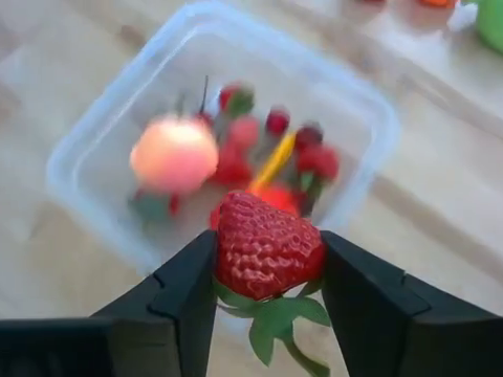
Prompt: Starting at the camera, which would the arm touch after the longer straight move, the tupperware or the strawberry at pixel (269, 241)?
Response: the tupperware

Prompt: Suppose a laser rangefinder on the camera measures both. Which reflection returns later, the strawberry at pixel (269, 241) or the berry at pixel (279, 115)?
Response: the berry

